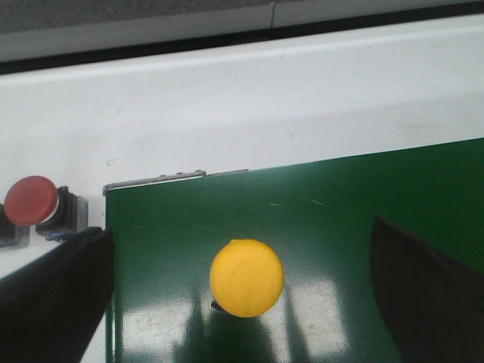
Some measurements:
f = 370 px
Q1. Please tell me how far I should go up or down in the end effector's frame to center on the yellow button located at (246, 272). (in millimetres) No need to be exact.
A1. 31 mm down

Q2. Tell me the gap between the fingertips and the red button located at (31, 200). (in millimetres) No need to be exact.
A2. 221 mm

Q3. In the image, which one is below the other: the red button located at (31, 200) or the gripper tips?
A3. the gripper tips

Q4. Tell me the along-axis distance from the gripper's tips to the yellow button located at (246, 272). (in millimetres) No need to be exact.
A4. 42 mm

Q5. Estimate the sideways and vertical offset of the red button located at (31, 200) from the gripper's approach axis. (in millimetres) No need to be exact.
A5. 152 mm left, 48 mm down

